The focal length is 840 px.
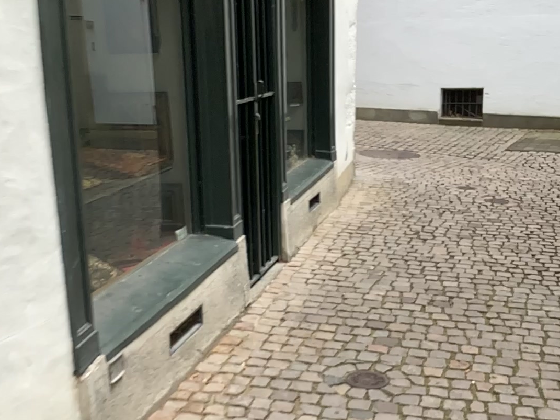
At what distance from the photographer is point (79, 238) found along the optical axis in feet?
8.92

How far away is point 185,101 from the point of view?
4.09 m

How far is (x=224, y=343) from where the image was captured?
13.0 ft

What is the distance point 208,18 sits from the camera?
409 centimetres

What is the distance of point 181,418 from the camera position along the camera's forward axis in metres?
3.17

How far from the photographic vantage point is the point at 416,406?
3.28 m

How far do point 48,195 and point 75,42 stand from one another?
172 centimetres

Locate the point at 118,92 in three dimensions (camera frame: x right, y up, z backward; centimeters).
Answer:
(-79, 57, -413)

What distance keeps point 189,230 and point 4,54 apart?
2.01 metres

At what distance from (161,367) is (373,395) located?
0.87 metres

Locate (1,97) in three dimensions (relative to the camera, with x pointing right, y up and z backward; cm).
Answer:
(-75, 30, -228)

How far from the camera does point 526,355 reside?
12.5ft

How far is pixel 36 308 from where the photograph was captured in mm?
2456

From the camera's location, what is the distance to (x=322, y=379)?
355 cm

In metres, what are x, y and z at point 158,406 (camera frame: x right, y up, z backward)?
(-0.48, -0.78, -3.29)
